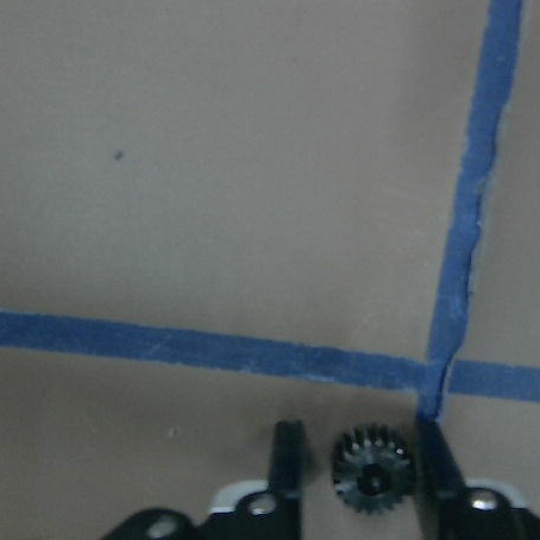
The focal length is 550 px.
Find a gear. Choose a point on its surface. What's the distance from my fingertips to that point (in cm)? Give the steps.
Where the fingertips would meet: pixel (358, 454), depth ~ 16.0 cm
Gear: pixel (372, 462), depth ~ 15.0 cm
Ahead = object depth - fingertip depth = 15.0 - 16.0 = -1.0 cm
Right of the fingertips ~ 0.3 cm
Down from the fingertips ~ -0.2 cm
Straight-line distance = sqrt(ahead**2 + right**2 + down**2) = sqrt((-1.0)**2 + 0.3**2 + (-0.2)**2) = 1.1 cm
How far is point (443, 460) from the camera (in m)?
0.132
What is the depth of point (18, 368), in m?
0.149
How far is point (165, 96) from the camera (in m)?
0.141
